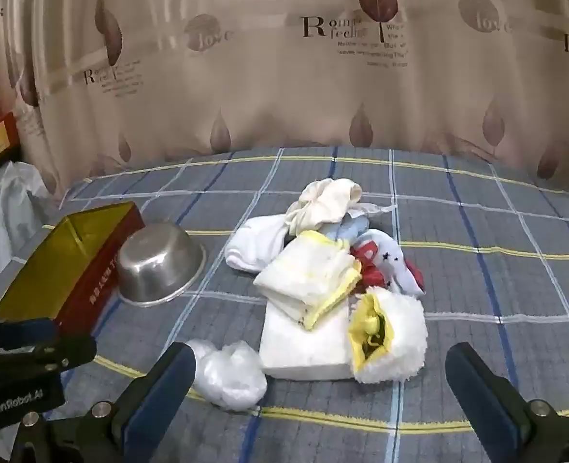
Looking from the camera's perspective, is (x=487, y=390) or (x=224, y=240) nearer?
(x=487, y=390)

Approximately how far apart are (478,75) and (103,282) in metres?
0.68

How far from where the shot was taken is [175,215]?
45.7 cm

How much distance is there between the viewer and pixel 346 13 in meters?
0.40

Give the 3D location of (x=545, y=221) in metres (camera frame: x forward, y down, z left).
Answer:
(0.341, -0.028, -0.414)

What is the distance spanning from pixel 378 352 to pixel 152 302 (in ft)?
0.83

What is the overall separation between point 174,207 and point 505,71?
2.130 ft

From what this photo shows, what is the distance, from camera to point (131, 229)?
0.39 metres

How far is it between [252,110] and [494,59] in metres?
0.48

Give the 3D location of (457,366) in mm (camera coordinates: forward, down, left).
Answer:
(82, 46, -58)

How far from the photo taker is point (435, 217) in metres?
0.37

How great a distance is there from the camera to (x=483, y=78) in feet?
1.33

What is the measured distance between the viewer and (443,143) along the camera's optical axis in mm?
505

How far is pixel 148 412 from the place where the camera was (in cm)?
6.8

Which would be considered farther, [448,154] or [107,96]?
[107,96]

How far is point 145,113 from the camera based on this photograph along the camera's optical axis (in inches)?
23.58

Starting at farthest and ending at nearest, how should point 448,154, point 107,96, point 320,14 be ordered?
point 107,96, point 448,154, point 320,14

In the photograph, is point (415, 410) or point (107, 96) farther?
point (107, 96)

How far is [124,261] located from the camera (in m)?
0.31

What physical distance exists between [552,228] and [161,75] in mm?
773

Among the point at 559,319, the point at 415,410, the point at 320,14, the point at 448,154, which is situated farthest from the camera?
the point at 448,154

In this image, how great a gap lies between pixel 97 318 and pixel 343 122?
1.684 feet

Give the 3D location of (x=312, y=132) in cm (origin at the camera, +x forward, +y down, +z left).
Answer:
(55.9, -19.5, -5.1)
